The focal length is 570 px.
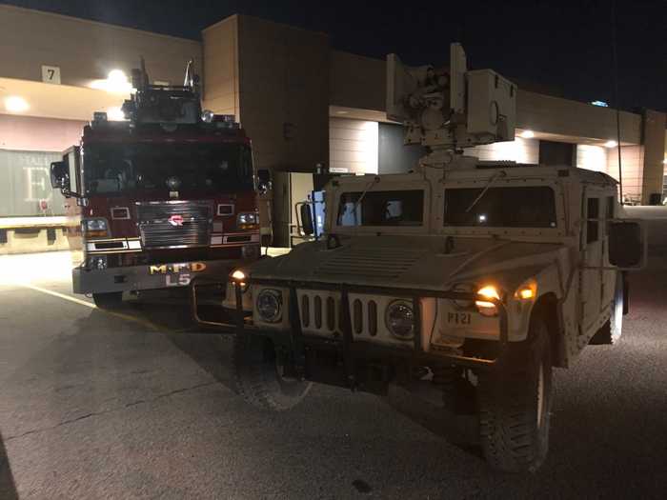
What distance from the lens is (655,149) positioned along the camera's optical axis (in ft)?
138

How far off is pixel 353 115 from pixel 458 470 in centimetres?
1991

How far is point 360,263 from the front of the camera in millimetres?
3854

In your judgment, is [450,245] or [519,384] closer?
[519,384]

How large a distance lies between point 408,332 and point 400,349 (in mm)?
107

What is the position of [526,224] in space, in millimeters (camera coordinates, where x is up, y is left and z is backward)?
(190, -1429, -4230)

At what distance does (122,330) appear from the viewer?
23.7 ft

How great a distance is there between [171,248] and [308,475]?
4.98 metres

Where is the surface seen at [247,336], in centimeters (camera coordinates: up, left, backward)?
(-61, 60, -400)

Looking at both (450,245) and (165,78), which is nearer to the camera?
(450,245)

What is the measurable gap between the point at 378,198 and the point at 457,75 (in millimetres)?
1419

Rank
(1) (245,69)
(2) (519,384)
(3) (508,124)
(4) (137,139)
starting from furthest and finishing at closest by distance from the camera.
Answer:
(1) (245,69) > (4) (137,139) > (3) (508,124) > (2) (519,384)

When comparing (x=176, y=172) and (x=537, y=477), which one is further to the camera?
(x=176, y=172)

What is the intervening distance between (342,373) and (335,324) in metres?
0.31

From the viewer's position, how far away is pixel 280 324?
3807 mm

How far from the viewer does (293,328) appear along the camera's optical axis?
363 centimetres

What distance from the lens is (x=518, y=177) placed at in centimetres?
427

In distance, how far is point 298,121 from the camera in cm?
1823

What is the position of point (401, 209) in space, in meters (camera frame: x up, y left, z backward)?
(0.34, -0.56, -4.72)

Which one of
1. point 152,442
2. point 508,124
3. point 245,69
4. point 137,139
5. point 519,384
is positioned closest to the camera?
point 519,384

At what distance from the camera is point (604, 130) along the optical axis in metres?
36.2

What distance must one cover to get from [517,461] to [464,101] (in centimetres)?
335

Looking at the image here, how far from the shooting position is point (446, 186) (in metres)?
4.53
